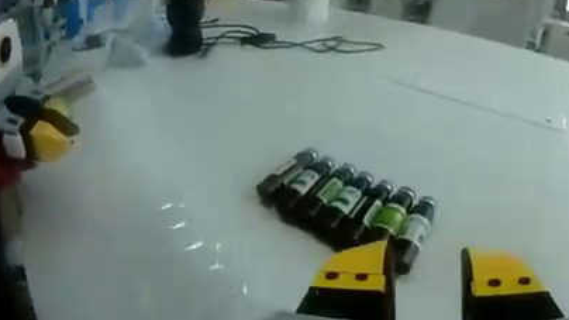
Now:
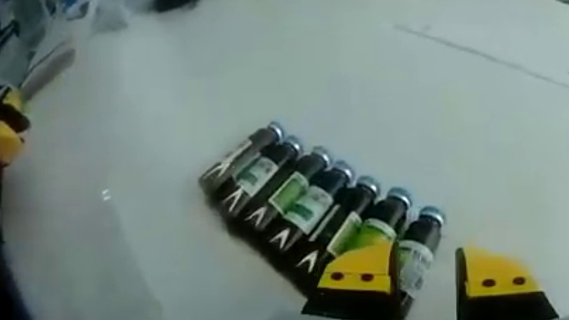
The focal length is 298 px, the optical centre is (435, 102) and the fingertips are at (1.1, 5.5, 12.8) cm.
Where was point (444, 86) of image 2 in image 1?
[433, 125]
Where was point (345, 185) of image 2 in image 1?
[369, 186]
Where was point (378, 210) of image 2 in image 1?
[393, 199]
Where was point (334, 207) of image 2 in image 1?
[363, 198]
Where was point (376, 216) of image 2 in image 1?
[394, 201]
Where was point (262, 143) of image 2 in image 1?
[304, 161]
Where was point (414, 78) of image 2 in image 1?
[409, 119]
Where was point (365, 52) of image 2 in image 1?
[367, 101]
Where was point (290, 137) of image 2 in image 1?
[324, 157]
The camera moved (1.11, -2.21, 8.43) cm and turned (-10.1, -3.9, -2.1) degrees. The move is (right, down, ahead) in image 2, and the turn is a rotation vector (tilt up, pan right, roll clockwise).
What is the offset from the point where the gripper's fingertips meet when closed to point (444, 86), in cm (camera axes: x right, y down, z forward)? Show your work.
In image 1: (433, 125)
Lens distortion: too large to triangulate
Depth: about 28.8 cm
Right of the camera = (x - centre x) * depth / focal length = (444 - 435) * 28.8 / 298 = 0.9 cm
Down from the camera = (y - centre y) * depth / focal length = (86 - 102) * 28.8 / 298 = -1.5 cm
From the fingertips = (right, down, depth) - fingertips = (0.9, -1.5, 28.8) - (1.1, 5.5, 12.8) = (-0.2, -7.0, 16.0) cm
Is that point where the fingertips would close? no
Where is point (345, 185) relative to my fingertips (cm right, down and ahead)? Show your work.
In image 1: (369, 186)
Lens distortion: small
Corrected for the turn = (369, 186) rotated by (10.1, 3.9, 2.1) degrees = (390, 129)
Disparity in y = 129 - 185 = -56 px
Pixels from centre = 129 - 102 = 27 px
Depth = (focal length * move down - pixels from centre * move ahead) / disparity = (298 * (-2.21) - 27 * 8.43) / (-56) = (-658.58 - 227.61) / (-56) = -886.19 / (-56) = 15.8 cm
Right of the camera: about -5.1 cm
Down from the camera: about 4.6 cm
From the fingertips = (right, down, depth) - fingertips = (-5.1, 4.6, 15.8) - (1.1, 5.5, 12.8) = (-6.2, -0.9, 3.0) cm
Is that point where the fingertips would close? no
